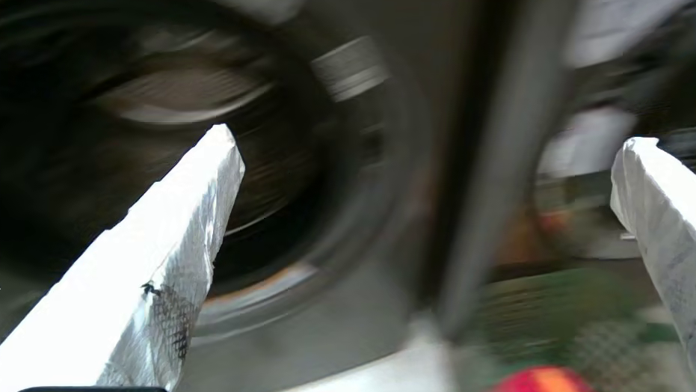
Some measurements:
> Is the surface at (377, 189) more than 100 cm from where the picture was taken? (yes/no)
No
> is the basket at (579, 310) closer than 40 cm to the camera
(yes/no)
No
> please estimate depth for the surface at (582, 273)
(Unit: cm) Tell me briefly.
81.1 cm from the camera.
> Is it the surface at (390, 313) or the surface at (252, 240) that's closer to the camera? Answer in a sentence.
The surface at (252, 240) sits closer.
